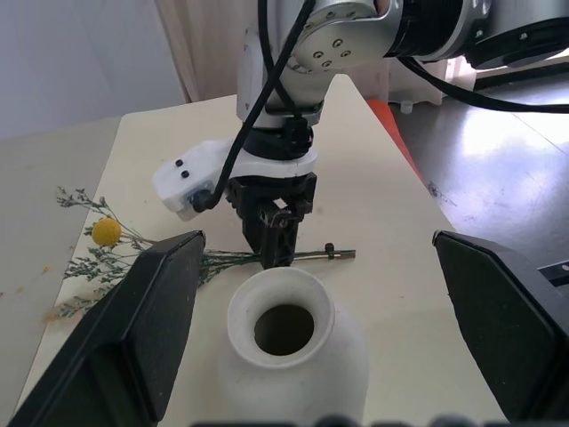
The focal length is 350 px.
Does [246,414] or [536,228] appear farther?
[536,228]

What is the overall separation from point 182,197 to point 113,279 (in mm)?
166

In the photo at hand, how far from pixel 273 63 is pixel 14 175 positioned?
0.509 metres

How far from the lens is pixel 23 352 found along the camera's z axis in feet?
1.013

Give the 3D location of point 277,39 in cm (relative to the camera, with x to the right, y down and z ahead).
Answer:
(-0.4, -10.7, 21.1)

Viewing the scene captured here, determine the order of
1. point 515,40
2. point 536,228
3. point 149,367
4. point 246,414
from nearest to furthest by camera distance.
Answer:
point 149,367, point 246,414, point 515,40, point 536,228

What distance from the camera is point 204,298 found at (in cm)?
31.9

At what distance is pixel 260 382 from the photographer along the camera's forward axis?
151 mm

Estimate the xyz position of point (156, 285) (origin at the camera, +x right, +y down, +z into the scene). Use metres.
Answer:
(-0.026, 0.014, 0.070)

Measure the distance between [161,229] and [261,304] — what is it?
0.262 metres

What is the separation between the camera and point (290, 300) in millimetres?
166

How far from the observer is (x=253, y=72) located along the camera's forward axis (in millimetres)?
233

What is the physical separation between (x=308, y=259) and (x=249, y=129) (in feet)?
0.505

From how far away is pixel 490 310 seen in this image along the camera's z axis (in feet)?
0.247

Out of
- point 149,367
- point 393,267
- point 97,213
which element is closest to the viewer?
point 149,367

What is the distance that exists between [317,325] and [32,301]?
33.7cm

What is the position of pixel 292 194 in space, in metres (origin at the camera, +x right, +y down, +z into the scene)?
(0.005, -0.016, 0.268)

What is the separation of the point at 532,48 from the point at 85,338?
0.891 feet

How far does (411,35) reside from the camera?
0.733 feet

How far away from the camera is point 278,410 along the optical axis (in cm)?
14.9

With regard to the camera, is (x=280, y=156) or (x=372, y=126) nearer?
(x=280, y=156)

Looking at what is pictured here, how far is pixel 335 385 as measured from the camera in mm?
155

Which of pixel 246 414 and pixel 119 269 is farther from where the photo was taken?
pixel 119 269
